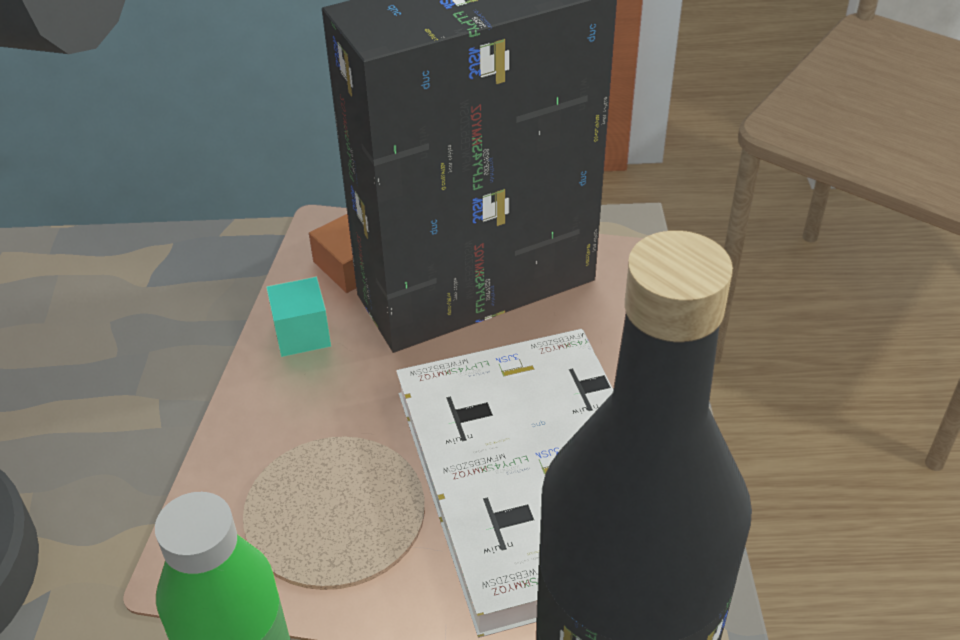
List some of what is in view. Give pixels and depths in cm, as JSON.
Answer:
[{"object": "box", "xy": [469, 153], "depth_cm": 64.4}, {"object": "bottle", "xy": [213, 576], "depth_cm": 45.4}]

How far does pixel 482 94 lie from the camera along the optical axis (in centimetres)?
62.1

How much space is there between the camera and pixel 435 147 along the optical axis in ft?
2.068

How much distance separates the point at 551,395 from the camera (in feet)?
2.193

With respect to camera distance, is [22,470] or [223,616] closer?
[223,616]

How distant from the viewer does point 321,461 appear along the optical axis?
65.9 cm

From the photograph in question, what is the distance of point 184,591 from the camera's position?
1.497 feet

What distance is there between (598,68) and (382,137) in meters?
0.133

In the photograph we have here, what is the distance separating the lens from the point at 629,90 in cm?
213.7

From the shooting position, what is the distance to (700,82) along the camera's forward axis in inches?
98.16

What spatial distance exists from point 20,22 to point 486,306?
1.156ft

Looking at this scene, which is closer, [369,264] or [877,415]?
[369,264]

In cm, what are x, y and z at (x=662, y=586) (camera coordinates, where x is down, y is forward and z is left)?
(9.0, 38.6, -6.2)

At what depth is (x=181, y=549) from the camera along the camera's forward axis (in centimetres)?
44.0

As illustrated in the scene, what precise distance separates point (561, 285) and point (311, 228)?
0.617 feet

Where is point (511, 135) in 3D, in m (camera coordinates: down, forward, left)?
(-0.105, 0.650, -0.018)

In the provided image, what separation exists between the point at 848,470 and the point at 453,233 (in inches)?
48.78

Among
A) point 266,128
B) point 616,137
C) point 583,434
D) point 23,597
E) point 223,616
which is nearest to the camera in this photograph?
point 583,434
